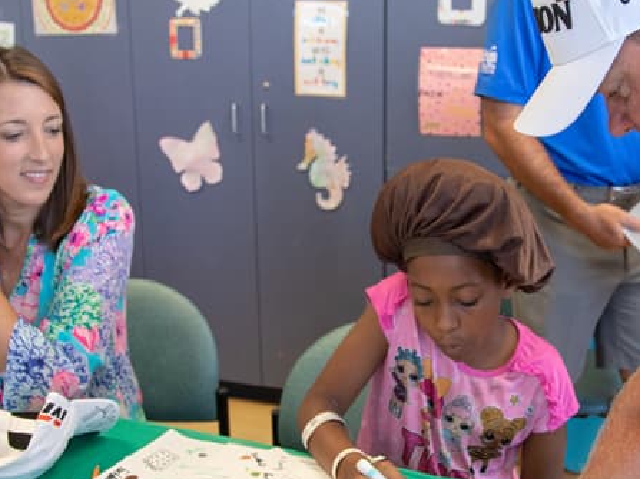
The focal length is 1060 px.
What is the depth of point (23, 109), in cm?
152.5
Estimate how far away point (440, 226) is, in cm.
132.0
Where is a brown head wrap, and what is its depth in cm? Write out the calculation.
Location: (460, 220)
Edge pixels: (380, 195), (549, 252)
Size in the image = sqrt((549 - 380)**2 + (252 - 195)**2) = 178 px
Actual size ~ 22.7 cm
Depth = focal length * actual size / size in the image = 1060 * 22.7 / 178 = 135.2 cm
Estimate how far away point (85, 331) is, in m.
1.441
